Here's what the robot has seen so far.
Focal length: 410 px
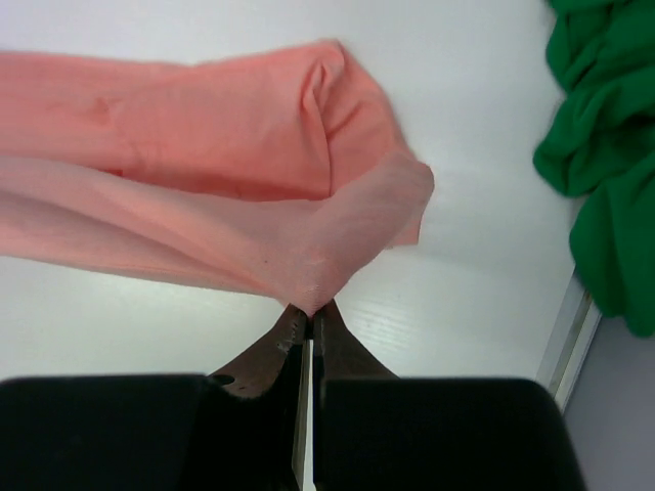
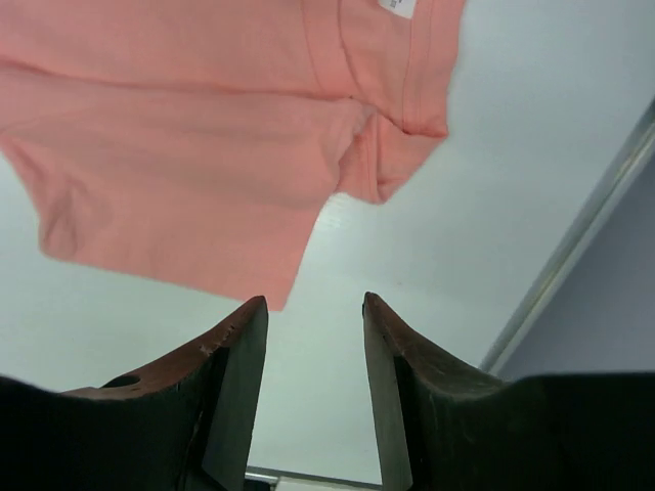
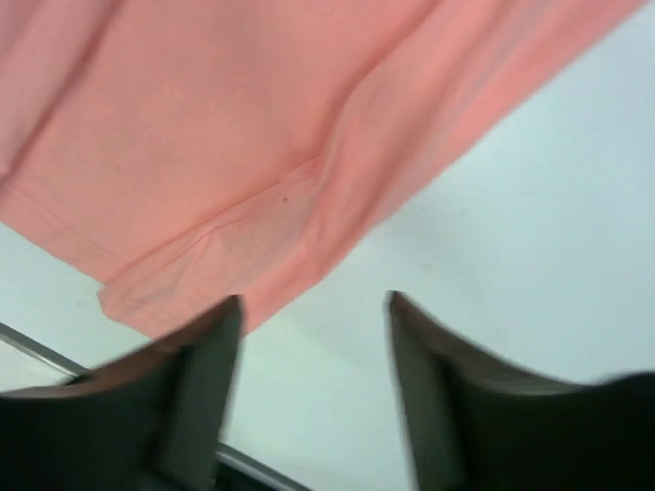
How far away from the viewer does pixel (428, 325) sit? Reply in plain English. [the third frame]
Around 0.108 m.
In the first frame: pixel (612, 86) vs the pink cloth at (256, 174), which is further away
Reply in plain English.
The pink cloth at (256, 174) lies farther out.
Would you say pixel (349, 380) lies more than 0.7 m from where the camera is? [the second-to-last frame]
no
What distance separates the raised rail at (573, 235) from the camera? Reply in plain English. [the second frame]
0.320 m.
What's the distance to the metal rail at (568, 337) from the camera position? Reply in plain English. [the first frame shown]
It's roughly 0.351 m from the lens.
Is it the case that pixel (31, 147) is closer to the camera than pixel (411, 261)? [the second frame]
yes
